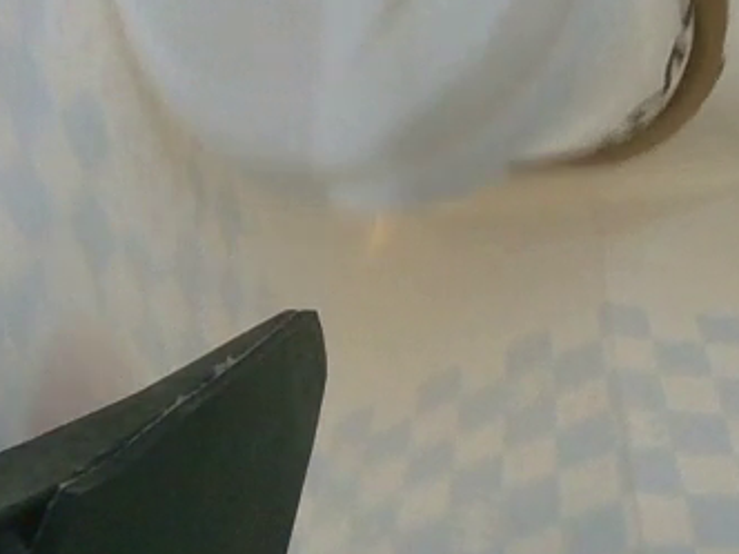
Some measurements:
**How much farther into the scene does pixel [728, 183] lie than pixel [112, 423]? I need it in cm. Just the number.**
20.3

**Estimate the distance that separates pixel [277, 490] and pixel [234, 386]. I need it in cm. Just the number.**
2.2

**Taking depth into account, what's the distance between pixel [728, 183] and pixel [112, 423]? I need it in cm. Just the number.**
25.4

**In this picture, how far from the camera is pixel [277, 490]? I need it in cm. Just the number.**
13.4

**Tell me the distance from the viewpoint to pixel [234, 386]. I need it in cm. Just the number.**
11.8

